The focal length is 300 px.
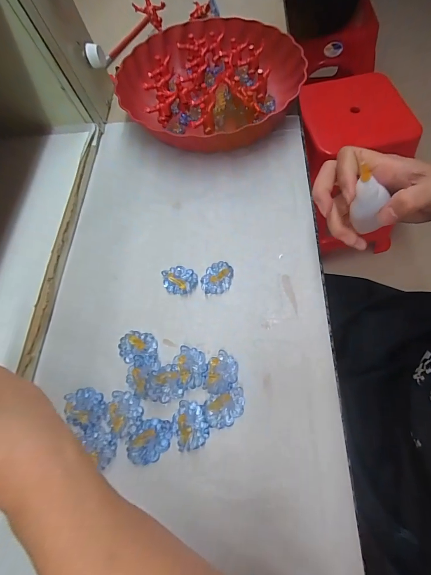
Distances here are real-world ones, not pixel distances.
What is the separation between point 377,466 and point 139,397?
244 mm

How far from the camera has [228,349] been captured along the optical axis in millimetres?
283

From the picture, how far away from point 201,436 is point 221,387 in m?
0.041

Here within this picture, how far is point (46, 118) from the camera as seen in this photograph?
417mm

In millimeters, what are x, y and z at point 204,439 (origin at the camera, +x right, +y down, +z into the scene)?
(-6, 126, 255)

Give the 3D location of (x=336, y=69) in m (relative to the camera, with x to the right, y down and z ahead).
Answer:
(0.420, -0.746, 0.943)

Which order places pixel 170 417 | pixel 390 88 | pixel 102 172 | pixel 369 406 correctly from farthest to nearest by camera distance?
1. pixel 390 88
2. pixel 102 172
3. pixel 369 406
4. pixel 170 417

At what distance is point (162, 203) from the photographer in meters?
0.372

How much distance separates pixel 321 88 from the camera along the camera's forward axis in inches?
30.36

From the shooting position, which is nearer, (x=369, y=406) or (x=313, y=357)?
(x=313, y=357)

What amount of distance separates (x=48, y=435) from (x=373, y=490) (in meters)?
0.294

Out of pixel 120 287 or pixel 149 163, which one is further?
pixel 149 163

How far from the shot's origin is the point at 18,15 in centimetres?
31.2

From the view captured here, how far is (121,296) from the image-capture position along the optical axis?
331mm

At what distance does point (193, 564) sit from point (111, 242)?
303 mm

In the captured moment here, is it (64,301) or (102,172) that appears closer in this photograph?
(64,301)

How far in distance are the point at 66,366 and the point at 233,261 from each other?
7.38 inches

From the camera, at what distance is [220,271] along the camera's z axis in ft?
1.024

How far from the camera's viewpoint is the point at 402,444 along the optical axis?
0.897 ft

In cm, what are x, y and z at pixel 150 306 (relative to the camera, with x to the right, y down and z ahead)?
(-6.2, 1.9, 31.7)

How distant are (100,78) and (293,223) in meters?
0.341

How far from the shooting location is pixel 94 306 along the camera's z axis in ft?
1.088

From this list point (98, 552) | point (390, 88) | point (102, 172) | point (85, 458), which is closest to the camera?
point (98, 552)
